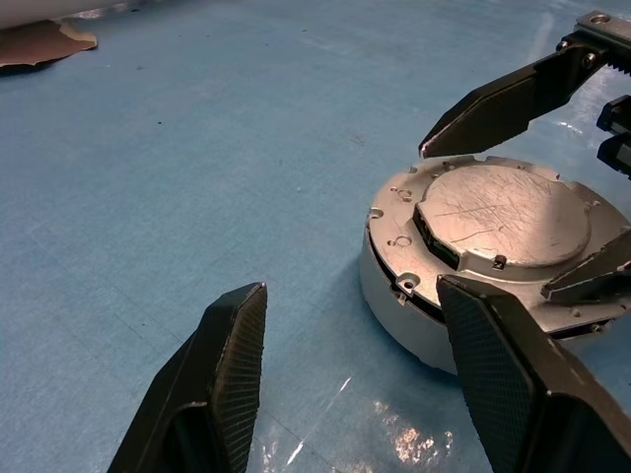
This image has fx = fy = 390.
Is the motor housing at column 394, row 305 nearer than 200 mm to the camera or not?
Yes

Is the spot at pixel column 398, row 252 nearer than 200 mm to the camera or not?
Yes

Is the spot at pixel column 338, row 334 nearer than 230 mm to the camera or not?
Yes

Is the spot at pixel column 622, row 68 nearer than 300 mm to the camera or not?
Yes

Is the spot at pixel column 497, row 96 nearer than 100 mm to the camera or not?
No

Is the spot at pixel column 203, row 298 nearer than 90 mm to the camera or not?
No

